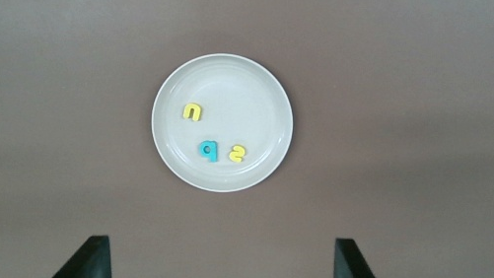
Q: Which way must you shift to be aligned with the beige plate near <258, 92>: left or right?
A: Right
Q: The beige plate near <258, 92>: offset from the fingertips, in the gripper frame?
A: Right: 2.6 cm, then up: 3.8 cm, then forward: 38.7 cm
